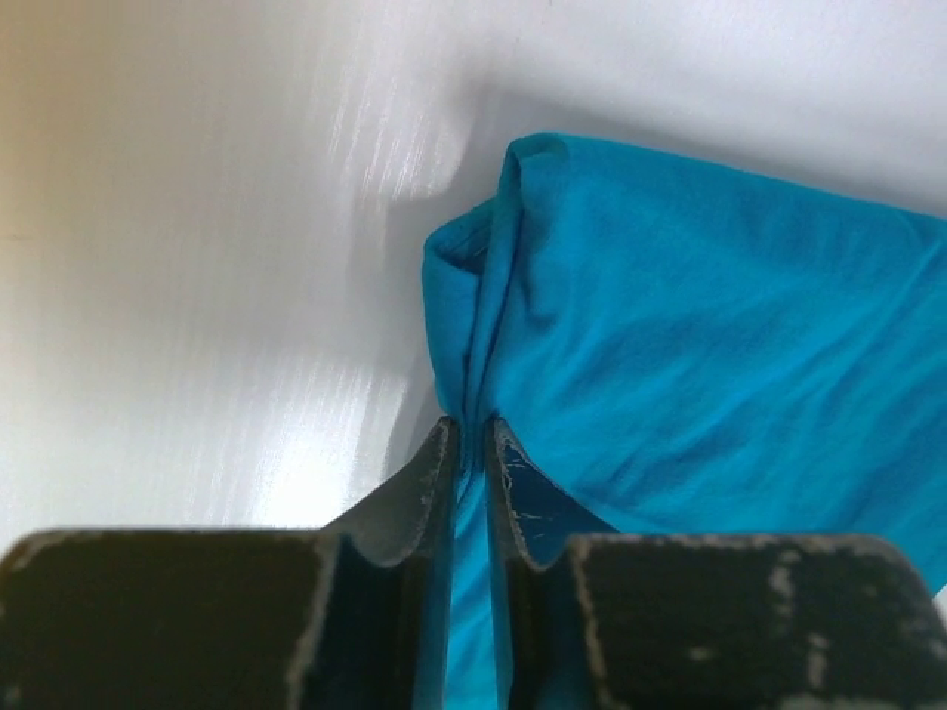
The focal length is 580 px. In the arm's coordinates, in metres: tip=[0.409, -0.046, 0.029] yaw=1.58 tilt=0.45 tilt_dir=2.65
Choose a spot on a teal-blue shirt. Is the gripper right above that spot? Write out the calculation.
Teal-blue shirt: at (710, 357)
Spot straight below the gripper: (468, 421)
Offset right in the picture ≈ 0.075 m
Offset up in the picture ≈ 0.005 m
Picture right, in the arm's axes = (cos(yaw), sin(yaw)) = (cos(1.58), sin(1.58)) = (-0.009, 1.000)
Picture up, in the arm's axes = (-sin(yaw), cos(yaw)) = (-1.000, -0.009)
Move = offset right × picture right + offset up × picture up = 0.075 × (-0.009, 1.000) + 0.005 × (-1.000, -0.009) = (-0.006, 0.075) m
Target = tip + move = (0.409, -0.046) + (-0.006, 0.075) = (0.403, 0.029) m
Length of the move = √((-0.006)² + 0.075²) = 0.075 m
Lined up (within 0.02 m)? 0.075 ≥ 0.02, so no
